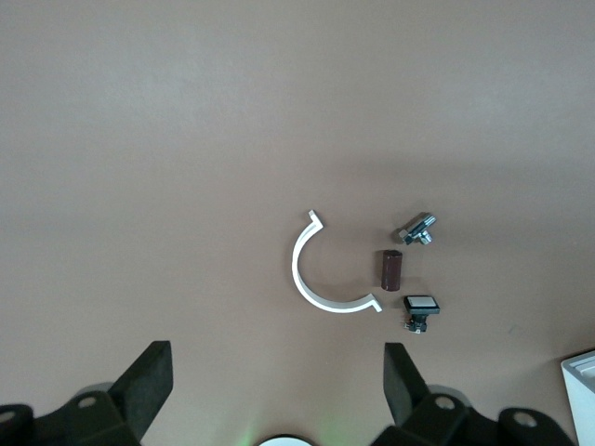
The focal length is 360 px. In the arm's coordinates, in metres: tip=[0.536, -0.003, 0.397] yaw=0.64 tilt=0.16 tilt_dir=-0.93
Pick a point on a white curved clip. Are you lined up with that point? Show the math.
White curved clip: pixel (368, 301)
Going straight down, the gripper lands at: (293, 202)
Error right in the image ≈ 0.119 m
Error up in the image ≈ -0.165 m
Image right, in the arm's axes = (cos(yaw), sin(yaw)) = (cos(0.64), sin(0.64)) = (0.802, 0.597)
Image up, in the arm's axes = (-sin(yaw), cos(yaw)) = (-0.597, 0.802)
Move = error right · image right + error up · image up = 0.119 · (0.802, 0.597) + (-0.165) · (-0.597, 0.802) = (0.194, -0.061) m
Goal = tip + move = (0.536, -0.003) + (0.194, -0.061) = (0.730, -0.064) m
Length of the move = √(0.194² + (-0.061)²) = 0.203 m
Lined up (within 0.02 m)? 0.203 ≥ 0.02, so no
